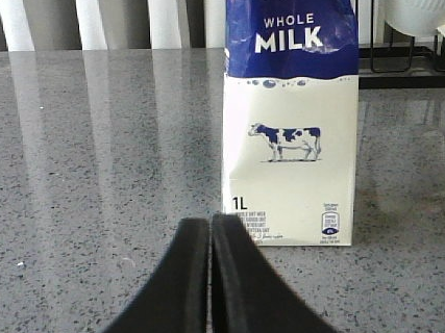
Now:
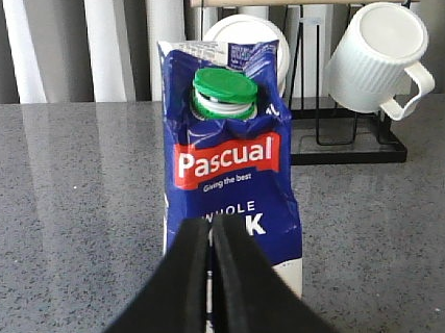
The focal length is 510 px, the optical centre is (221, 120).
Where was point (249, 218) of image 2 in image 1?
[308, 30]
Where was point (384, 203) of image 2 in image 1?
[440, 114]
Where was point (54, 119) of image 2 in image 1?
[114, 59]
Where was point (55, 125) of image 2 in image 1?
[116, 63]
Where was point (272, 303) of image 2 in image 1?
on the gripper
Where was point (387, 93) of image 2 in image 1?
[444, 11]
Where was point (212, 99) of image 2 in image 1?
out of view
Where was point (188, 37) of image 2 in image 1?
out of view
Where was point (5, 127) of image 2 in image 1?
[70, 65]
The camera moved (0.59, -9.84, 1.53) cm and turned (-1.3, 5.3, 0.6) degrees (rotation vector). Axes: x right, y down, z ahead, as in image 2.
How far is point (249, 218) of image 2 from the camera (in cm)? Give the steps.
Match in image 1: (308, 30)
Lens distortion: small
Without the rotation = (308, 30) rotated by (1.3, -5.3, -0.6) degrees = (259, 18)
Disparity in y = 18 - 218 = -200 px
Pixels from centre = 18 - 120 = -102 px
Depth = (focal length × move down - pixels from centre × move ahead) / disparity = (510 × (-9.84) - (-102) × 1.53) / (-200) = (-5018.4 - (-156.06)) / (-200) = -4862.34 / (-200) = 24.3 cm
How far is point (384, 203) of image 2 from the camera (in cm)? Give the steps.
Match in image 1: (440, 114)
Lens distortion: small
Without the rotation = (440, 114) rotated by (1.3, -5.3, -0.6) degrees = (386, 101)
Disparity in y = 101 - 203 = -102 px
Pixels from centre = 101 - 120 = -19 px
Depth = (focal length × move down - pixels from centre × move ahead) / disparity = (510 × (-9.84) - (-19) × 1.53) / (-102) = (-5018.4 - (-29.07)) / (-102) = -4989.33 / (-102) = 48.9 cm
